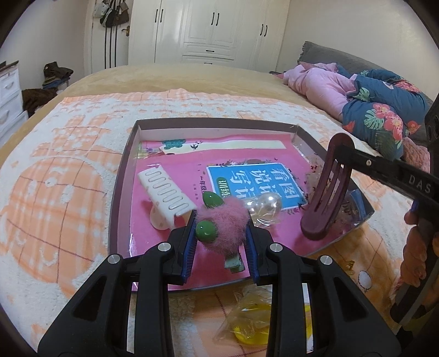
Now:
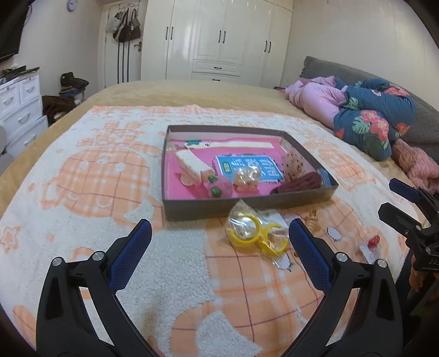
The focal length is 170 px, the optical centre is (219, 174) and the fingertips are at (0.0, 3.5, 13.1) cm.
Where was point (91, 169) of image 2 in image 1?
[38, 195]
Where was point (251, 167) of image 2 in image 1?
[264, 191]
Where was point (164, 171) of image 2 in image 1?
[120, 203]
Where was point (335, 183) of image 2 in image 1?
[369, 210]
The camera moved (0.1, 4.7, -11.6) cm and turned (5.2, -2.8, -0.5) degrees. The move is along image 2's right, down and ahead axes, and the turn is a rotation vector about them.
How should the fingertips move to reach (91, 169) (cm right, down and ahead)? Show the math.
Same point in image 1: (38, 195)
Lens distortion: too large to triangulate
Estimated depth ≈ 24.9 cm
Right of the camera ≈ -23.7 cm
Down from the camera ≈ -1.0 cm
From the fingertips = (right, down, depth) − fingertips = (-23.7, -1.0, 24.9) − (0.0, 3.5, 13.1) = (-23.7, -4.5, 11.8) cm
Is that point where the fingertips would close? no
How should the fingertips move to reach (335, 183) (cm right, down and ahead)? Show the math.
Same point in image 1: (369, 210)
Lens distortion: too large to triangulate
Estimated depth ≈ 26.5 cm
Right of the camera ≈ 21.9 cm
Down from the camera ≈ 1.7 cm
From the fingertips = (right, down, depth) − fingertips = (21.9, 1.7, 26.5) − (0.0, 3.5, 13.1) = (21.9, -1.8, 13.4) cm
Is that point where the fingertips would close? no
